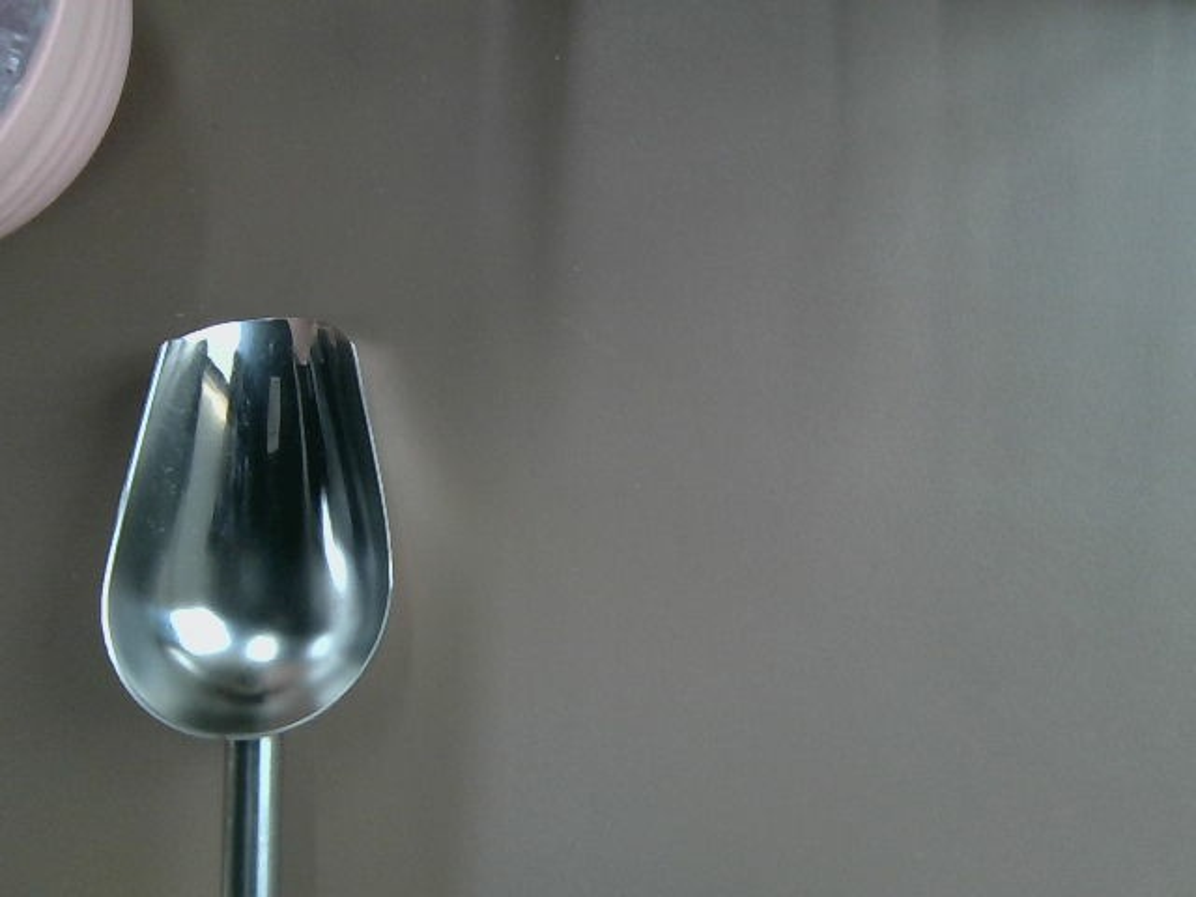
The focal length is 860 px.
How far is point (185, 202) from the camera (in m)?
0.327
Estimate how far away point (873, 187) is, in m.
0.328
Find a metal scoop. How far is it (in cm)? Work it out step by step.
Location: (247, 583)
Opposite edges: (107, 574), (379, 631)
Apparent size = √((379 - 107)² + (631 - 574)²) = 278 px
Real size ≈ 9.4 cm
Depth = focal length · real size / apparent size = 860 · 9.4 / 278 = 29.1 cm
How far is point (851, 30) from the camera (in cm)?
32.8
